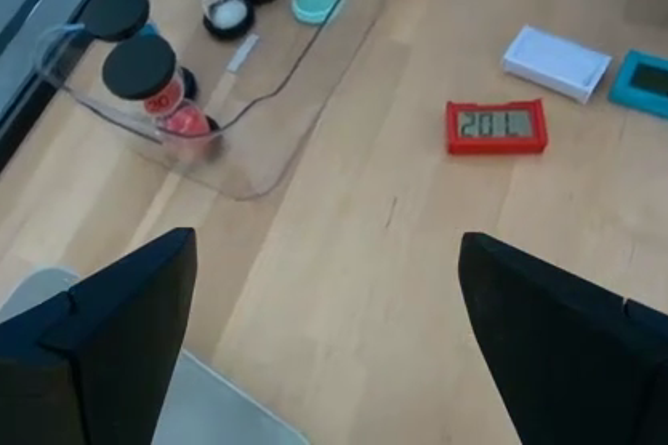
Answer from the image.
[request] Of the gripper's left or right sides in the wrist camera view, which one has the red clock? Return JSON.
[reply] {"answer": "right"}
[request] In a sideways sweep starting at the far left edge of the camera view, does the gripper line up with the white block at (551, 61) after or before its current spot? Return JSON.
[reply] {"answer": "after"}
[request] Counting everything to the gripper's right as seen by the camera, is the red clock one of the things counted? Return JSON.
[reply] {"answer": "yes"}
